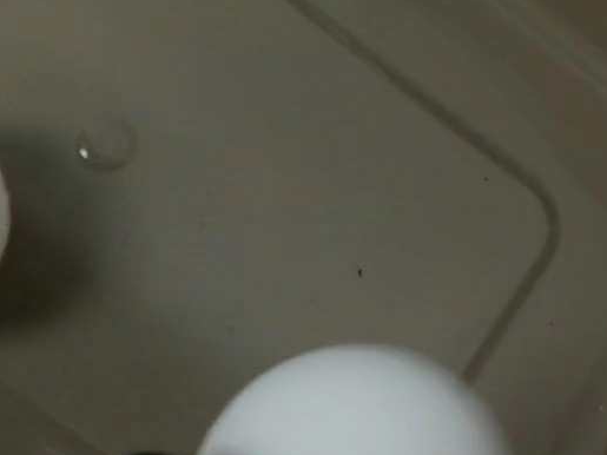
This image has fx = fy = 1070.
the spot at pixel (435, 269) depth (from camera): 22.3 cm
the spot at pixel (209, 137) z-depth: 21.9 cm
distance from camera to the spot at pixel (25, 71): 21.4 cm
